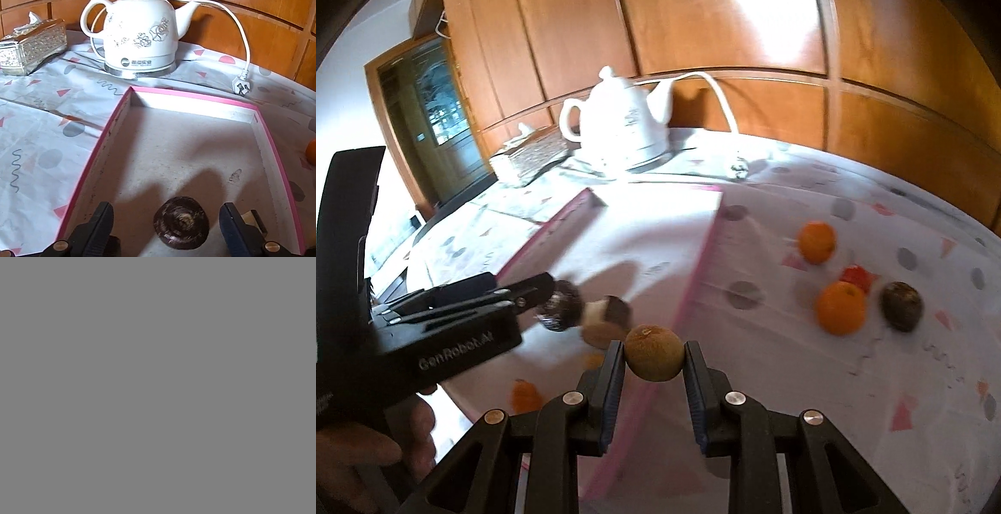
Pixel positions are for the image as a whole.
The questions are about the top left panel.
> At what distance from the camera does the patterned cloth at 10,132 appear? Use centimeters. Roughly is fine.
Depth: 24cm.
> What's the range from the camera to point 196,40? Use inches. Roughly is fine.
Roughly 18in from the viewpoint.
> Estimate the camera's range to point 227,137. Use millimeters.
Point 227,137 sits about 253mm away.
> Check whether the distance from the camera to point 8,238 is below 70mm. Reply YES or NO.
NO
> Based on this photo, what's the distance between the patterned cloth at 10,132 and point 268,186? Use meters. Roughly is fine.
Just about 0.35m.
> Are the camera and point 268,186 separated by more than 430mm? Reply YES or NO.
NO
